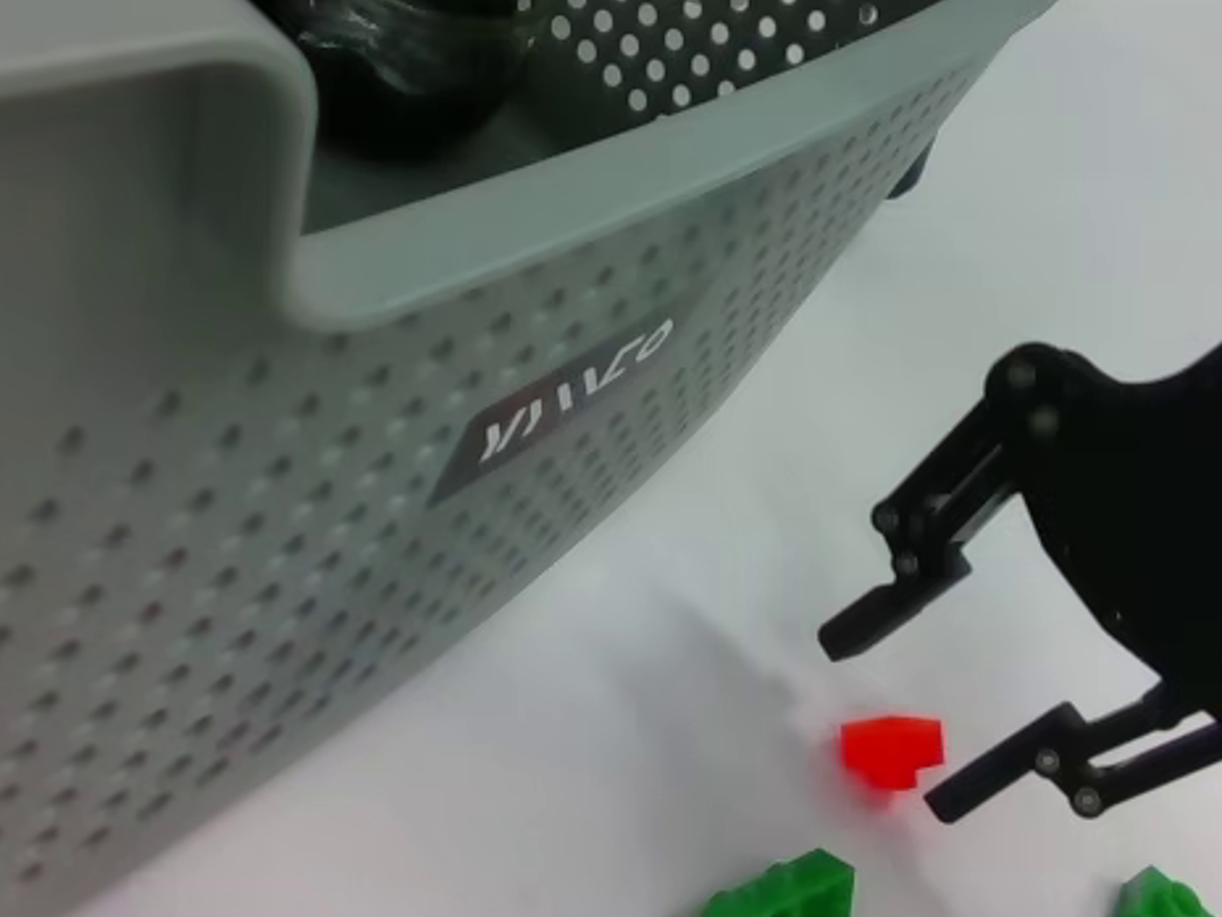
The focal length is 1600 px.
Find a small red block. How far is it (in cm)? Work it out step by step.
Location: (889, 744)
Edge pixels: (842, 754), (942, 754)
Size in pixels = 942 - 842 = 100 px
Physical size ~ 2.1 cm
Distance from the camera = focal length * physical size / size in pixels = 1600 * 2.1 / 100 = 33.6 cm
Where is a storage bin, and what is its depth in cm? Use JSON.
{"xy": [111, 484], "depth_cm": 14.7}
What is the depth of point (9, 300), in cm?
11.5
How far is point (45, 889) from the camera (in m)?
0.222
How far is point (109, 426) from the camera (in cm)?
13.9
